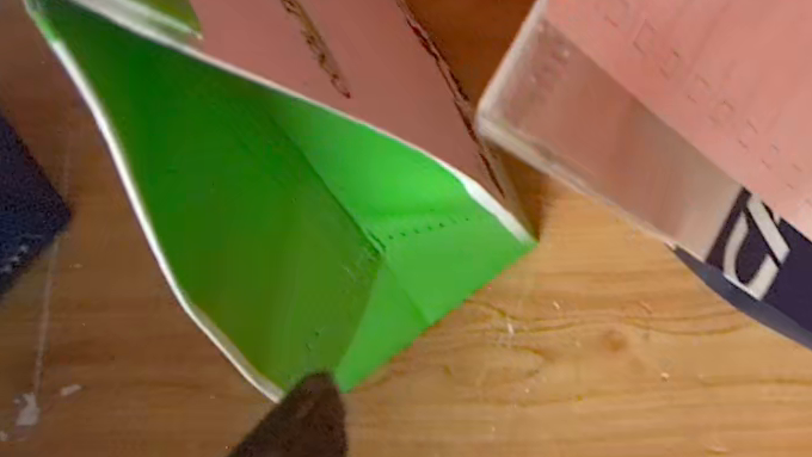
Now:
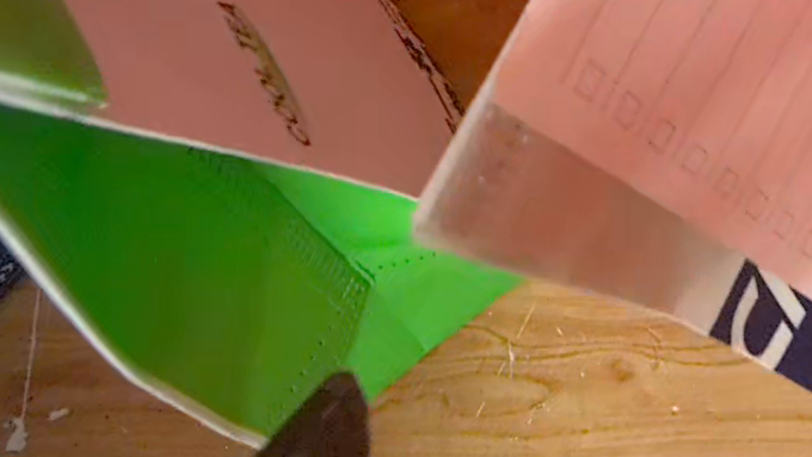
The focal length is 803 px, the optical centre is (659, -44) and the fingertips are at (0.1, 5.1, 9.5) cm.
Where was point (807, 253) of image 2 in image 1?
[791, 185]
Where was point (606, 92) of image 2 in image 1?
[628, 21]
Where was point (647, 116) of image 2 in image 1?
[660, 46]
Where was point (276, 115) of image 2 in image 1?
[322, 70]
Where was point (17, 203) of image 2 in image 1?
[122, 120]
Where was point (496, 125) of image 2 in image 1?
[544, 38]
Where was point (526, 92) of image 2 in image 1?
[568, 12]
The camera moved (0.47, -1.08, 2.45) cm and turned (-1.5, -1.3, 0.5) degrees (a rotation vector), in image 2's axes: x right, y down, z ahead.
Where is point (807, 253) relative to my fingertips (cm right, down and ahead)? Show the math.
Same point in image 1: (791, 185)
Lens distortion: small
Without the rotation = (791, 185) rotated by (1.5, 1.3, -0.5) degrees = (811, 162)
Shift in y = 162 − 253 = -91 px
Pixels from centre = 162 − (-44) = 206 px
Depth = (focal length × move down − pixels from centre × move ahead) ÷ shift = (803 × (-1.08) − 206 × 2.45) ÷ (-91) = (-867.24 − 504.7) ÷ (-91) = -1371.94 ÷ (-91) = 15.1 cm
Right of the camera ≈ 2.8 cm
Down from the camera ≈ 5.2 cm
From the fingertips = (right, down, depth) − fingertips = (2.8, 5.2, 15.1) − (0.1, 5.1, 9.5) = (2.7, 0.1, 5.6) cm
If I closed now, would that point be between the fingertips? no
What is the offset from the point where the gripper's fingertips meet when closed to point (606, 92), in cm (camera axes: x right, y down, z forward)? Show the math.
Same point in image 1: (628, 21)
Lens distortion: small
Without the rotation = (628, 21) rotated by (1.5, 1.3, -0.5) degrees = (647, 0)
Shift in y = 0 − 92 = -92 px
Pixels from centre = 0 − (-44) = 44 px
Depth = (focal length × move down − pixels from centre × move ahead) ÷ shift = (803 × (-1.08) − 44 × 2.45) ÷ (-92) = (-867.24 − 107.8) ÷ (-92) = -975.04 ÷ (-92) = 10.6 cm
Right of the camera = (x − centre x) × depth ÷ focal length = (606 − 659) × 10.6 ÷ 803 = -0.7 cm
Down from the camera = (y − centre y) × depth ÷ focal length = (92 − (-44)) × 10.6 ÷ 803 = 1.8 cm
From the fingertips = (right, down, depth) − fingertips = (-0.7, 1.8, 10.6) − (0.1, 5.1, 9.5) = (-0.8, -3.3, 1.1) cm
If I closed now, would that point be between the fingertips? no
